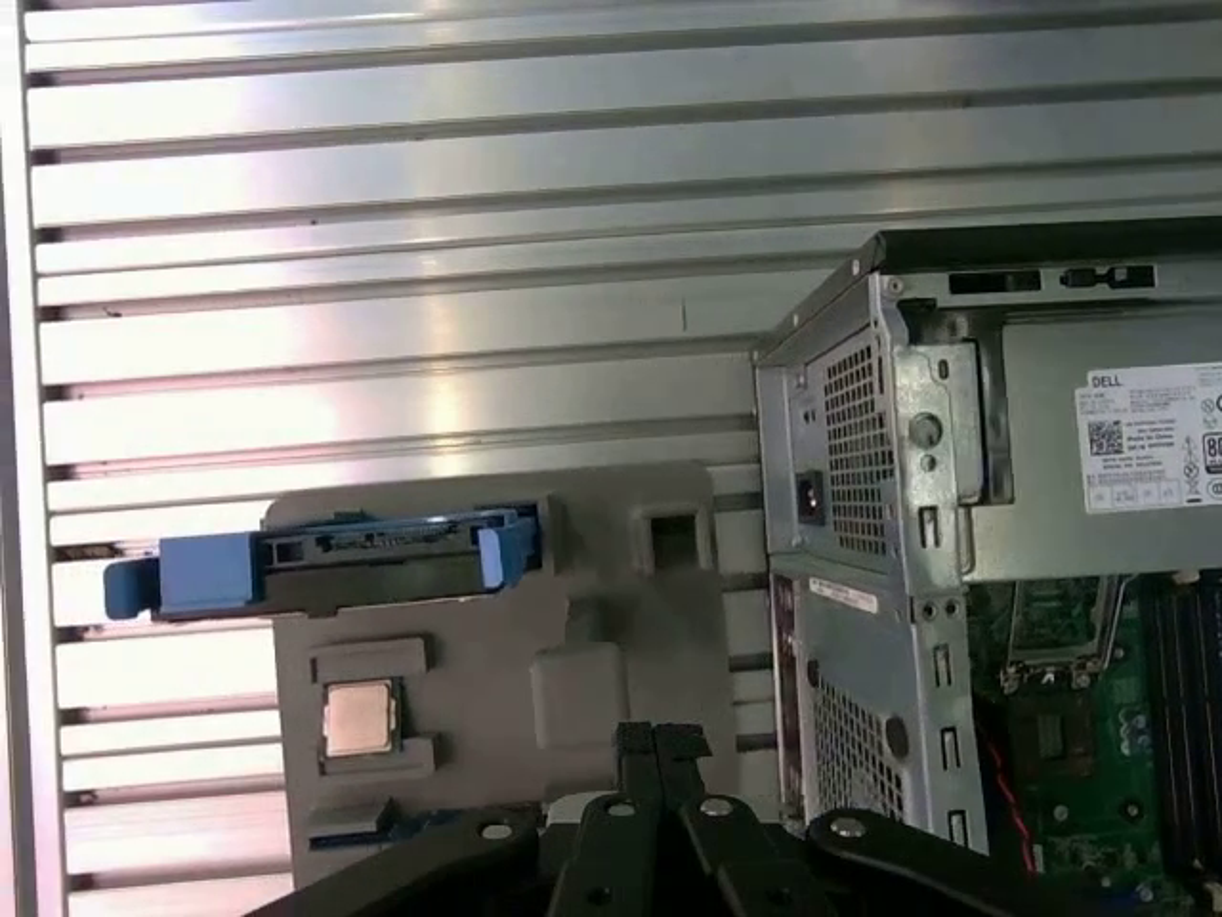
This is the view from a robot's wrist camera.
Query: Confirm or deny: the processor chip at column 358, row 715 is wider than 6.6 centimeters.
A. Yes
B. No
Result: B.
